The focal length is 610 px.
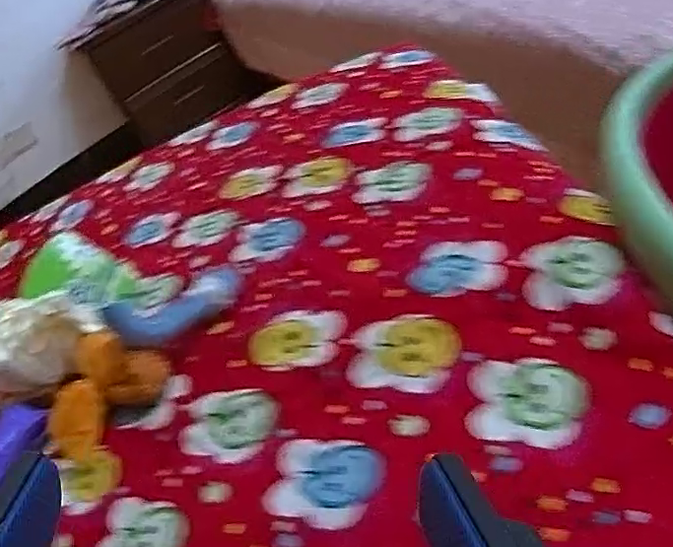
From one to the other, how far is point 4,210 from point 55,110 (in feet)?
1.364

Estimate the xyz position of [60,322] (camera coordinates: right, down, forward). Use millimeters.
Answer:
(-136, 24, 280)

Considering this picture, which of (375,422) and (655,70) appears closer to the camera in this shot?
(375,422)

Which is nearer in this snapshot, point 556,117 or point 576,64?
point 576,64

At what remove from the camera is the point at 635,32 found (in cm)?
59.1

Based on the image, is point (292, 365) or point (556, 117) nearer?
point (292, 365)

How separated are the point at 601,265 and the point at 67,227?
1.289 feet

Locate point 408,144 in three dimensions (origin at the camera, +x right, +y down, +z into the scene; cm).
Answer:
(4.2, -7.4, 34.3)

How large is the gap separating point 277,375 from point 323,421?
0.115 ft

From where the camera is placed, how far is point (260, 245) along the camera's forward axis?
324mm

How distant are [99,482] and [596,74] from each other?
2.116 ft

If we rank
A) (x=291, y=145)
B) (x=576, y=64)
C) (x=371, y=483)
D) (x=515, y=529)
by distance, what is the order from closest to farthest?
(x=515, y=529), (x=371, y=483), (x=291, y=145), (x=576, y=64)

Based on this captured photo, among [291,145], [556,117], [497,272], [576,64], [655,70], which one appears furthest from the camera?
[556,117]

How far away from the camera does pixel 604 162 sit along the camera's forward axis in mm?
232

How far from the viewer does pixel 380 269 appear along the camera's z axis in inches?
10.67

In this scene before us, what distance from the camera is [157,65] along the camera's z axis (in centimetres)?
172.7

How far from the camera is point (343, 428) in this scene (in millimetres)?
213

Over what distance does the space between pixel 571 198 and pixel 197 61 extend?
172.3 centimetres

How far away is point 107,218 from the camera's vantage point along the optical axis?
1.417ft

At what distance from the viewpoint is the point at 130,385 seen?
0.821 feet

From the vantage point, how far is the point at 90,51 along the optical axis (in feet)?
5.311

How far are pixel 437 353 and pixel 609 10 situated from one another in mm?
628

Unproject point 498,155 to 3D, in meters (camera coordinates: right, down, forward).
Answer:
(0.083, -0.059, 0.298)
